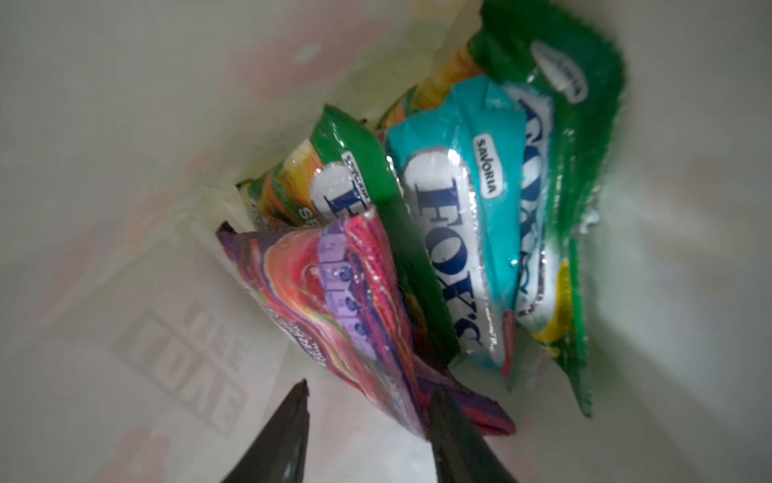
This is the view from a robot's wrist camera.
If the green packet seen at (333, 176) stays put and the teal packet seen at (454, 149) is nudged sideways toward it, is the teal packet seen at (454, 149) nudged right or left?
left

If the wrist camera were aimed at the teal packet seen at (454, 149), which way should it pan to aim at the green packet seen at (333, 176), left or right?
left

